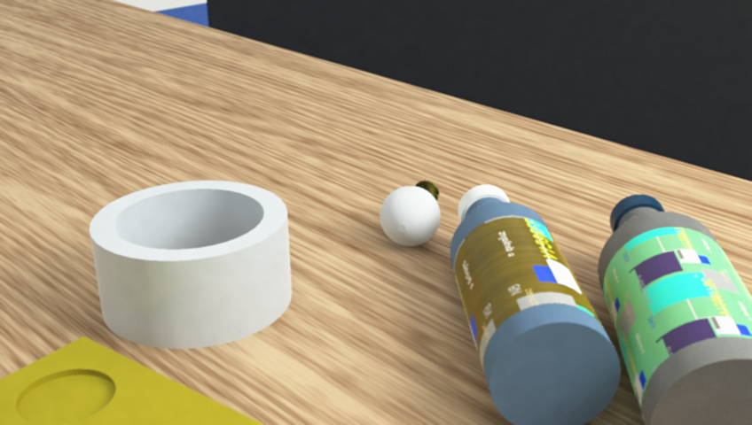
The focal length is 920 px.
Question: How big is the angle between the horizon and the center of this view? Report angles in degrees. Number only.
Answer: 24

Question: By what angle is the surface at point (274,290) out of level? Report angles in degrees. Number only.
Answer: 90

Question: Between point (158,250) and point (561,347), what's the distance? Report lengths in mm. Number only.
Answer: 194

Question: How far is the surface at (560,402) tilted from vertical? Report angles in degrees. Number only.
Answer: 0

